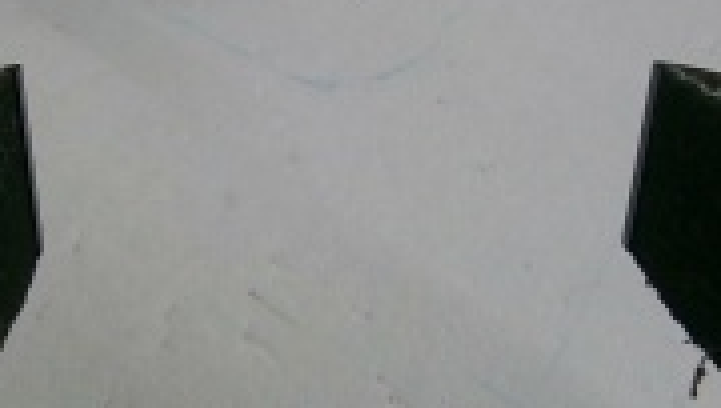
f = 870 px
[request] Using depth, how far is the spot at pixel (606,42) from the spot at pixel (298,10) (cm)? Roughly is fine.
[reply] approx 10 cm
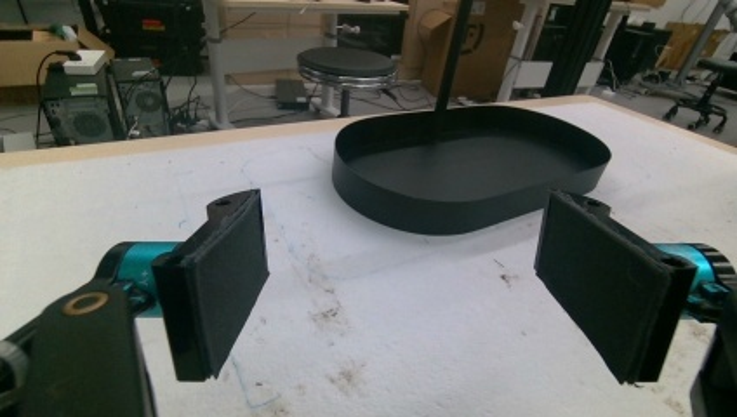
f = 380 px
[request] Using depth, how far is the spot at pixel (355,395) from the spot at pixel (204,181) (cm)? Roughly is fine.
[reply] approx 21 cm
